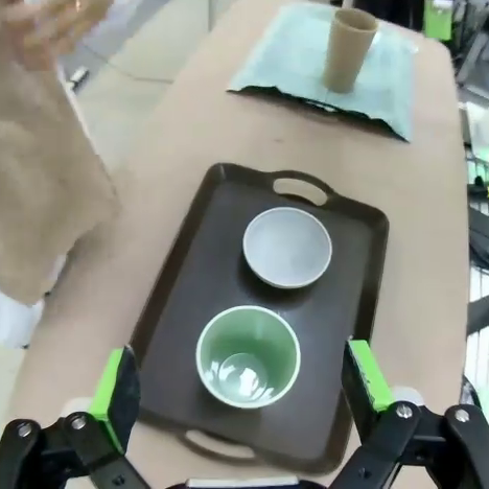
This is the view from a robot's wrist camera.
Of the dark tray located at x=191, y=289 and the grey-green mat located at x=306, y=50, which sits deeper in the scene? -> grey-green mat
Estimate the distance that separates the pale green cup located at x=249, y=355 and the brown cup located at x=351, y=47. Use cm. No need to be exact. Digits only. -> 53
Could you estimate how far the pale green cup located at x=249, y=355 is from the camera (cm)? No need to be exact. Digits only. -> 46
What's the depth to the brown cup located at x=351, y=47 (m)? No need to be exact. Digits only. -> 0.60
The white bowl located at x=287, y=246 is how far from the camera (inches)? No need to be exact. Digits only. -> 21
